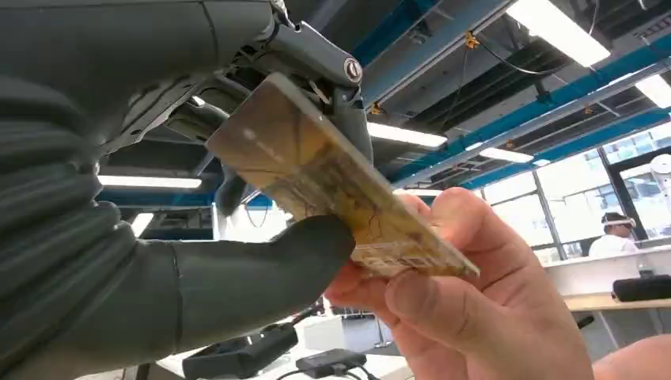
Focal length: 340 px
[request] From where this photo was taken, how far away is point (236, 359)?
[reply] ~20.9 in
